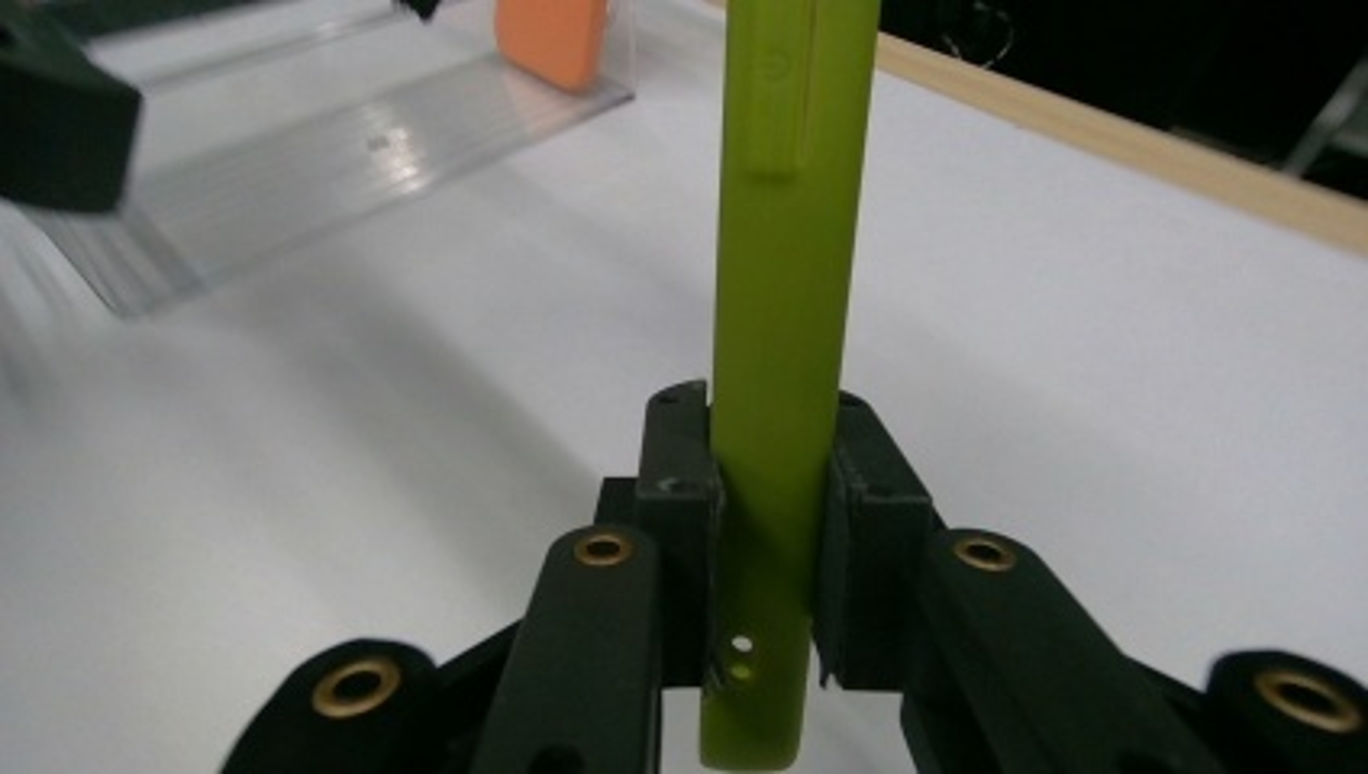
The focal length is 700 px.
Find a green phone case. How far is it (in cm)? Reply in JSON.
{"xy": [801, 40], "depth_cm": 6.5}
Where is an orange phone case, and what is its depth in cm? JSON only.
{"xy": [566, 43], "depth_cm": 35.7}
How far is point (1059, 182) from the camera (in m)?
0.319
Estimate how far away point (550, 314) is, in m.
0.257
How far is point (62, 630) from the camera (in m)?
0.179
